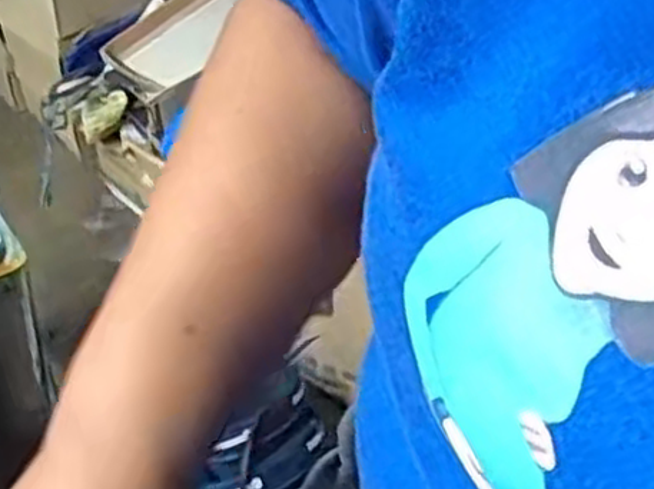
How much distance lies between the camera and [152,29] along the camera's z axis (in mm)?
1094

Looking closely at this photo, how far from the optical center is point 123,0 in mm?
1089

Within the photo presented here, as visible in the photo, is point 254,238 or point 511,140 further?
point 254,238

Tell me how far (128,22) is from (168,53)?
77mm

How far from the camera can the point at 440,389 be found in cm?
19.0

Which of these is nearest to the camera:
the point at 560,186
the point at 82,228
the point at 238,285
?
the point at 560,186

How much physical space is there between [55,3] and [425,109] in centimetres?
94.1

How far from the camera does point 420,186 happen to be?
19.4 centimetres

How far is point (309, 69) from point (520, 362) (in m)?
0.184

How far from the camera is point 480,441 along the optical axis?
0.595ft

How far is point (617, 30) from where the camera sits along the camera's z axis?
0.567 feet

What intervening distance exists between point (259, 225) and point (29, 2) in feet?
3.011

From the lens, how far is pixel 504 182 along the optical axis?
177 millimetres

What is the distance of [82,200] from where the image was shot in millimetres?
1214

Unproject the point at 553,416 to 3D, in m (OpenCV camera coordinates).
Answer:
(0.037, 0.028, 0.164)

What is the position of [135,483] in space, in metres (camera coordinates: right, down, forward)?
(-0.056, 0.069, 0.274)

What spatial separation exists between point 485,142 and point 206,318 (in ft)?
0.449

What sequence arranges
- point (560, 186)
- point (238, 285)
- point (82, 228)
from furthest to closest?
1. point (82, 228)
2. point (238, 285)
3. point (560, 186)

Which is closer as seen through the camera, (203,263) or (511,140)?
(511,140)

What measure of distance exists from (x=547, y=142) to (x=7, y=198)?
41.84 inches

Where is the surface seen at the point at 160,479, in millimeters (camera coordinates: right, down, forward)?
(-50, 69, 280)

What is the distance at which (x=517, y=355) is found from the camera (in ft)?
0.560
